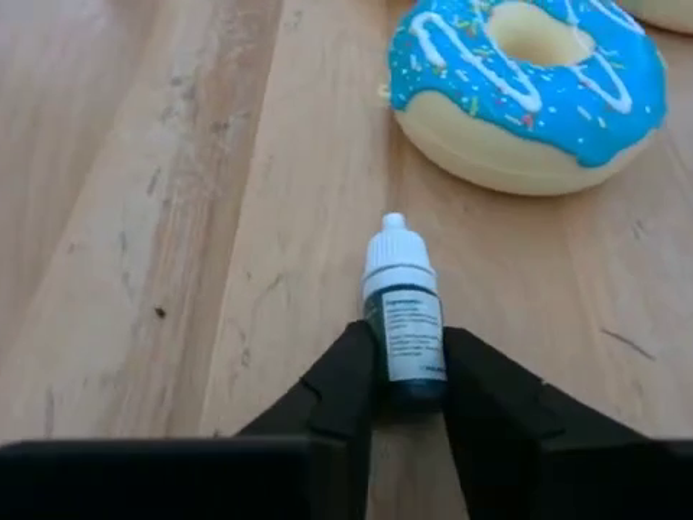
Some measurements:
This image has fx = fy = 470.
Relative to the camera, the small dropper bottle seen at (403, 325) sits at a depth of 0.10 m.
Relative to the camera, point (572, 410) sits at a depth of 0.06 m.
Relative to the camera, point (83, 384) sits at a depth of 0.10 m.
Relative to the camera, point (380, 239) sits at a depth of 0.12 m.
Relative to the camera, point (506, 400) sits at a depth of 0.07 m.
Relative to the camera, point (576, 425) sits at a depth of 0.06 m.
